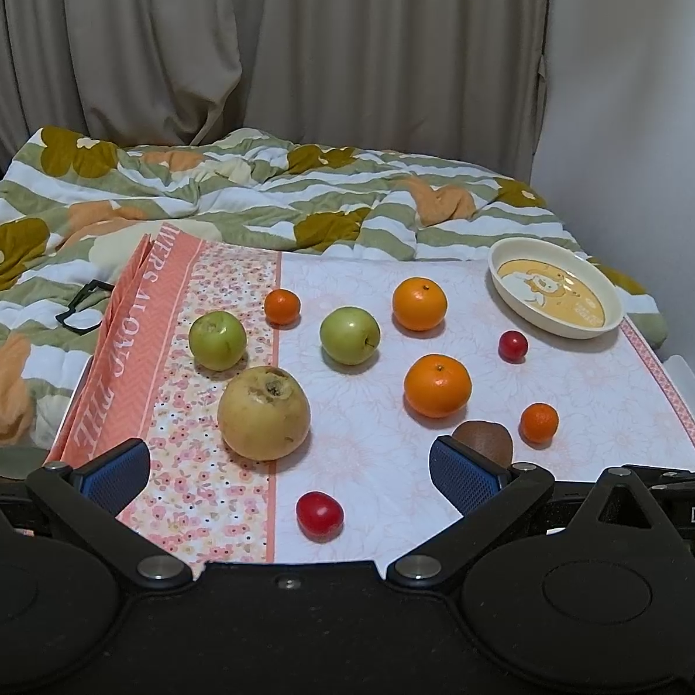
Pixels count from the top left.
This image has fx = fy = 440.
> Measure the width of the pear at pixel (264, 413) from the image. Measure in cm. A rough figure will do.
Measured across, the pear at pixel (264, 413) comes to 7 cm.
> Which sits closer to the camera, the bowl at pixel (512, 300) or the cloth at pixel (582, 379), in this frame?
Depth-wise, of the bowl at pixel (512, 300) and the cloth at pixel (582, 379), the nearer is the cloth.
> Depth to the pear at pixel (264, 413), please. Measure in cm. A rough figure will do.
Relative to the camera, the pear at pixel (264, 413) sits at a depth of 30 cm.
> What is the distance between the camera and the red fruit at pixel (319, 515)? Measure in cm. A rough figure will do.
Relative to the camera, the red fruit at pixel (319, 515) sits at a depth of 28 cm.
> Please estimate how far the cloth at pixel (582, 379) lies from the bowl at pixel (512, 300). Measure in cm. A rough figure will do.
The straight-line distance between the cloth at pixel (582, 379) and the bowl at pixel (512, 300) is 12 cm.
